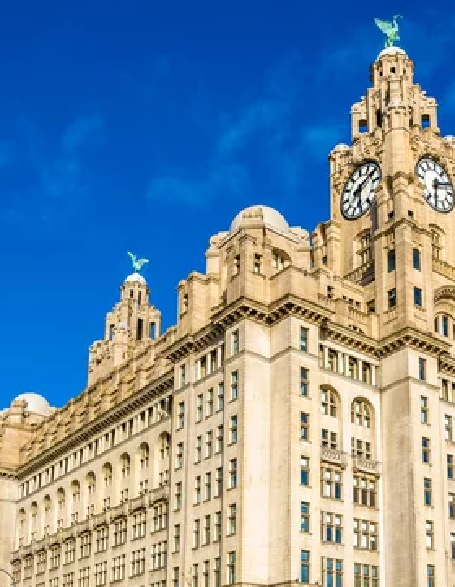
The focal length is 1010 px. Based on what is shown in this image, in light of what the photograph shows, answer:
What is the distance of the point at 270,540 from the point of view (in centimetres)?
7661

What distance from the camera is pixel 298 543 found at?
7519cm

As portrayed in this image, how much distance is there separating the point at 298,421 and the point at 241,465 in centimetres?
564

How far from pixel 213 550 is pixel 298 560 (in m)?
7.81

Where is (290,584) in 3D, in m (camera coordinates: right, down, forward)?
(4.58, 21.38, 73.33)

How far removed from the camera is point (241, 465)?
77.9 meters

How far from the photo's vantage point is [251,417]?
7955cm

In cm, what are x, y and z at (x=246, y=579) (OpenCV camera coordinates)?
(138, 2117, 7401)

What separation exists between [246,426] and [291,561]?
11060 millimetres

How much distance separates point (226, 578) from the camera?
249 ft

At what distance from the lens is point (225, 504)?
78812mm

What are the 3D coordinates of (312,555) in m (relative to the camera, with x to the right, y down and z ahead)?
(6.48, 19.97, 76.09)

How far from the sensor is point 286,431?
78368 millimetres

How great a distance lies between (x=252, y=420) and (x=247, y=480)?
4.90 m

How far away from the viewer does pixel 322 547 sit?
77682 millimetres

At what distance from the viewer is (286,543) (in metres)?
74.9
